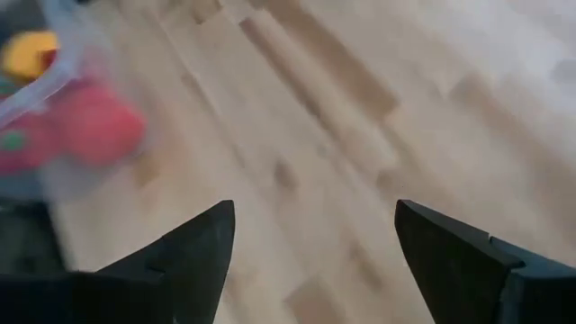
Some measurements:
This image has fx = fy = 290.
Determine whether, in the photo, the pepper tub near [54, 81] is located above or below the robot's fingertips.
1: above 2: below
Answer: 1
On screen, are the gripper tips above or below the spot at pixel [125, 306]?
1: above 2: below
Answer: 1
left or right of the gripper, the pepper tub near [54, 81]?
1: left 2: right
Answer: 1
